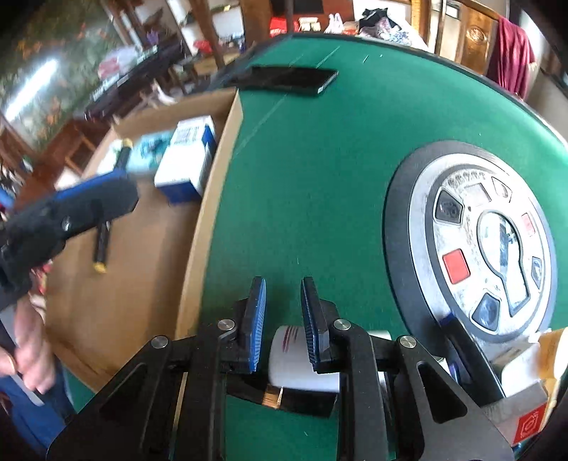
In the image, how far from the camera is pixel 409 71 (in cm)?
23.0

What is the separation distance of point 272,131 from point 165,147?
113 millimetres

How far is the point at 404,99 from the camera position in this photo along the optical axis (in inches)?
7.81

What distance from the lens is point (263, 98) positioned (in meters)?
0.241

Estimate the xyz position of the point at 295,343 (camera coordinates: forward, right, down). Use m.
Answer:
(0.104, 0.008, 0.058)

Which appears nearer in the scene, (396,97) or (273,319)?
(273,319)

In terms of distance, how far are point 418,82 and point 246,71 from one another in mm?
269

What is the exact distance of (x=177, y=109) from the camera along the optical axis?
0.212 metres

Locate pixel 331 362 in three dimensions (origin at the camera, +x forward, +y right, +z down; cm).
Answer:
(6.4, 1.7, 4.5)

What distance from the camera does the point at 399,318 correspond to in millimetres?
113

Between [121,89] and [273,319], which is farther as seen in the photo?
[121,89]

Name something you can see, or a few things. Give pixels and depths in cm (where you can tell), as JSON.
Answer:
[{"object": "box", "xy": [209, 184]}, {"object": "red logo", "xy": [525, 422]}, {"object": "white container", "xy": [295, 358], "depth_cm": 9.8}, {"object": "round silver control panel", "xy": [479, 241]}]

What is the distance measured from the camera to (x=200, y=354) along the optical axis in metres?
0.060

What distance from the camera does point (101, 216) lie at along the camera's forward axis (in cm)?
10.0

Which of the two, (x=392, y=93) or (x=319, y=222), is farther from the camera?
(x=392, y=93)

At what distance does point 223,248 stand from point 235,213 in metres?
0.030

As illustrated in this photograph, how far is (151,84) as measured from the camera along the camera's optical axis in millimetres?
1025

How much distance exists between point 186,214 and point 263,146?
3.74 inches
